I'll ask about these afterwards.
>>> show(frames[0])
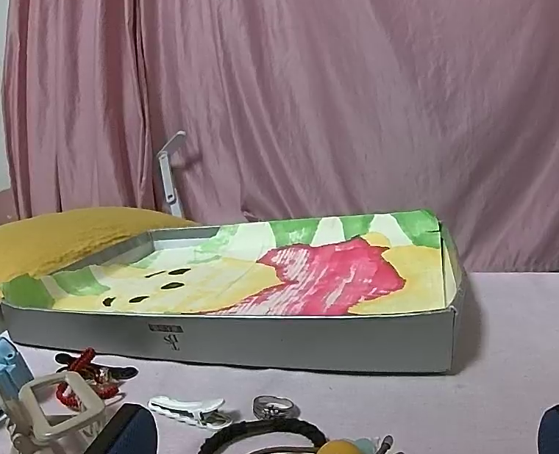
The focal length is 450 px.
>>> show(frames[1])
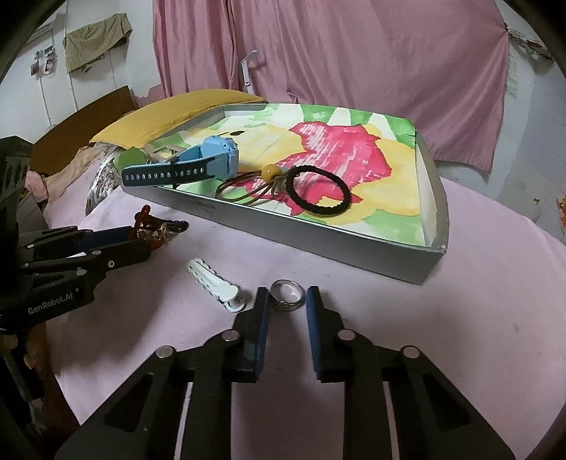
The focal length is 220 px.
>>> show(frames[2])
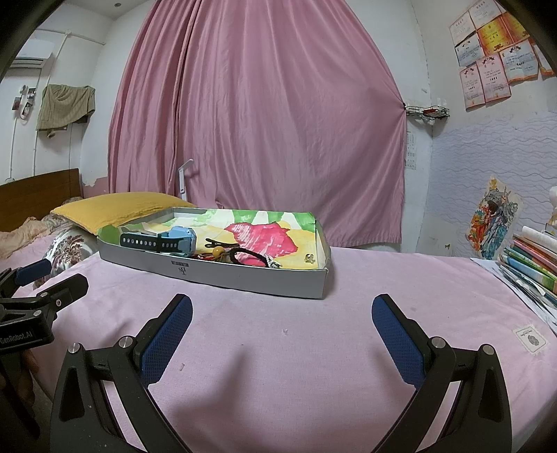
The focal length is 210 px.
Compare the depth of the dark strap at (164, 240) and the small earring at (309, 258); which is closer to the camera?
the dark strap
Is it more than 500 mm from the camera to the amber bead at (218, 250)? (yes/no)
no
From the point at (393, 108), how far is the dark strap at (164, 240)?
1506 mm
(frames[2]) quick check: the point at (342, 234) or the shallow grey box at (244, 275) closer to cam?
the shallow grey box at (244, 275)
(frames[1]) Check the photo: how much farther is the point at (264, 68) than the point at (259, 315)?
986 mm
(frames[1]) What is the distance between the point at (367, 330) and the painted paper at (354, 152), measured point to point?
214 mm
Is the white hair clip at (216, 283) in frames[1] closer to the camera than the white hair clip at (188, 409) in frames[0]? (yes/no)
yes
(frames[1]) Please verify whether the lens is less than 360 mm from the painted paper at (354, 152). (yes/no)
yes
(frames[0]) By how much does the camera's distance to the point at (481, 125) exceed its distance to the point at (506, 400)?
1029 mm
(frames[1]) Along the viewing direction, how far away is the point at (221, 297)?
117 mm
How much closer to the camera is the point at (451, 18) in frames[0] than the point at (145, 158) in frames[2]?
252 mm
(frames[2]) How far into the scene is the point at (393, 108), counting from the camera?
1096 mm
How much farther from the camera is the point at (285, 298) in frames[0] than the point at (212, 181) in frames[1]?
142 mm
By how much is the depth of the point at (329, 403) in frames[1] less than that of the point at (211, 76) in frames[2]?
1105 mm
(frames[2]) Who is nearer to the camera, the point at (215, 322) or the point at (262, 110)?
the point at (215, 322)
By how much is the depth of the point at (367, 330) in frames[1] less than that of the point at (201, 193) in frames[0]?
1504 mm
